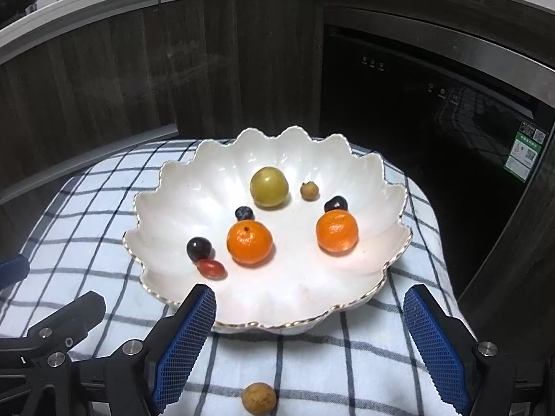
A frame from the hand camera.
Out of the brownish-yellow round fruit @ x=258, y=398 and the small orange fruit @ x=248, y=242, which is larger in reality? the small orange fruit
If the brownish-yellow round fruit @ x=258, y=398 stays put, does the small orange fruit @ x=248, y=242 need a nudge closer to the camera or farther from the camera to meet it? closer
Could you work out how the white scalloped bowl @ x=298, y=287 must move to reach the brownish-yellow round fruit @ x=258, y=398, in terms of the camera's left/right, up/down and forward/back? left by 2.8 cm / down by 6.4 cm / back by 9.6 cm
